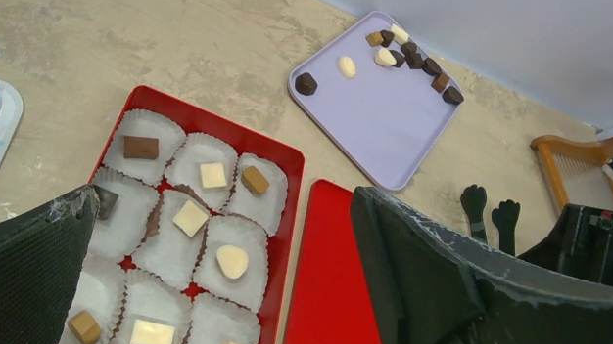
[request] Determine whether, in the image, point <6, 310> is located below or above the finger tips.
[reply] Below.
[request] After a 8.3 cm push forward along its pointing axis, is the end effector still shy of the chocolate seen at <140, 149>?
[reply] Yes.
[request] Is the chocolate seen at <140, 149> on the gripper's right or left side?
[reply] Left.
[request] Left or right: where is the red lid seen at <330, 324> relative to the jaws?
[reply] Right.
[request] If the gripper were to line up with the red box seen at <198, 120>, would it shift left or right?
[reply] Left.
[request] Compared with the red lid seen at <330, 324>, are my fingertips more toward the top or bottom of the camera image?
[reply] Top.
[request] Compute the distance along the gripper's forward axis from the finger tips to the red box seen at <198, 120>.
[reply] 23.4 cm.
